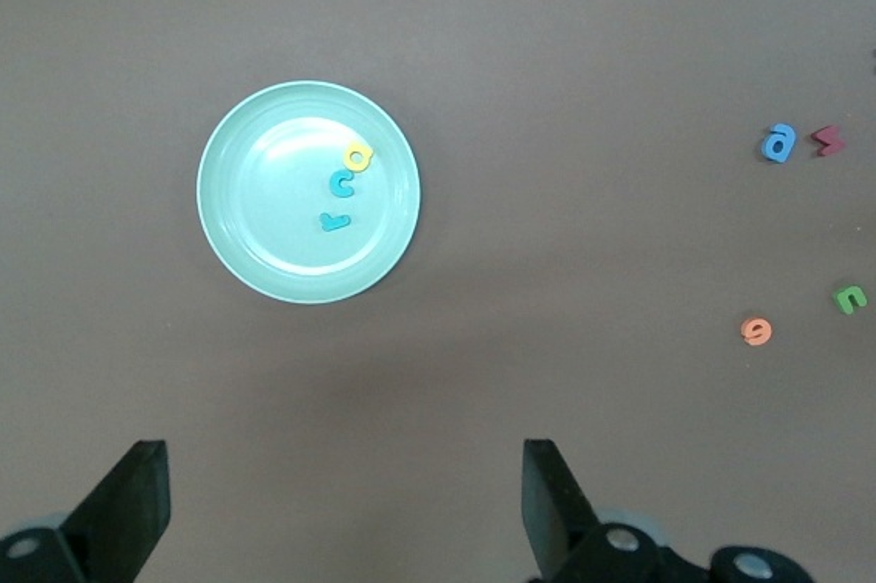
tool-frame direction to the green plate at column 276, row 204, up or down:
up
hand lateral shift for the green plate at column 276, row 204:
left by 9cm
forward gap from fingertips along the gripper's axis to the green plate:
39cm
